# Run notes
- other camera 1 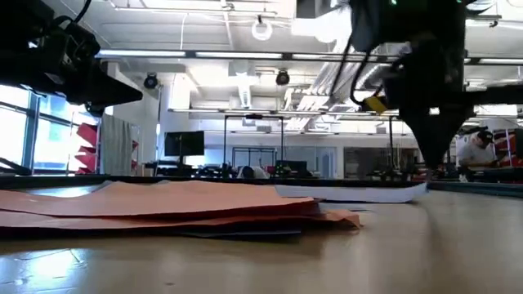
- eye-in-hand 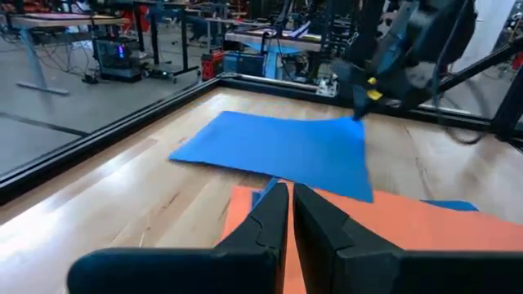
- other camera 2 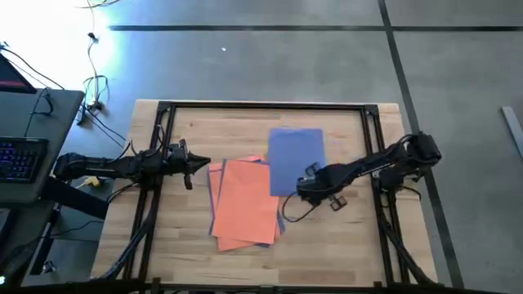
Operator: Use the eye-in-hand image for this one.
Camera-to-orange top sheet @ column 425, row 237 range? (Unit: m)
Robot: Maybe 0.306 m.
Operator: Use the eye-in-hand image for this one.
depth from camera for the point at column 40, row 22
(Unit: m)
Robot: Estimated at 2.639 m.
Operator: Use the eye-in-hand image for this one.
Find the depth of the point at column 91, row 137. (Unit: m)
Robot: Its depth is about 0.416 m.
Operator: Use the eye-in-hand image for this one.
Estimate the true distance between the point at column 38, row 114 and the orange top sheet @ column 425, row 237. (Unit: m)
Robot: Approximately 3.308 m.
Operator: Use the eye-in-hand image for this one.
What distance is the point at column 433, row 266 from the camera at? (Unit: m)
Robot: Maybe 0.034 m.
